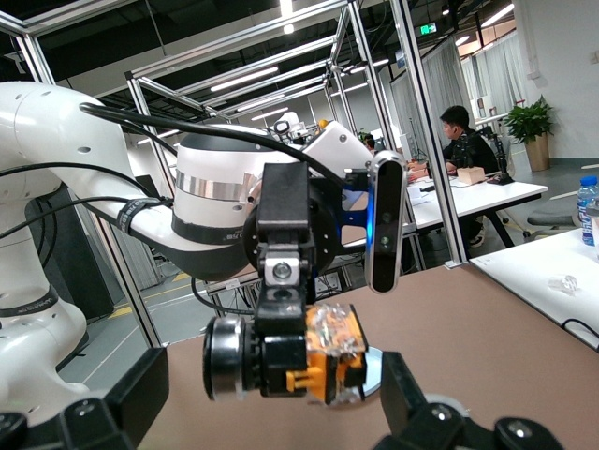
Input: From the camera, how far is the switch at (299, 352)? Give it in mm.
Output: about 190 mm
Input: Tell me the distance from the viewpoint to pixel (471, 178). Give it in mm.
Output: about 2533 mm
Input: I'm trying to tell which is farther from the camera, pixel (375, 308) or pixel (306, 236).
Output: pixel (375, 308)
Input: So how far is the switch at (299, 352) from pixel (306, 236)? Give it in mm.
Output: about 76 mm
Input: How far does pixel (274, 351) lie from the point of view of this shot? Give it in mm.
Output: about 191 mm
Input: What's the depth of pixel (350, 329) in this frame? Give it in mm.
Output: about 203 mm
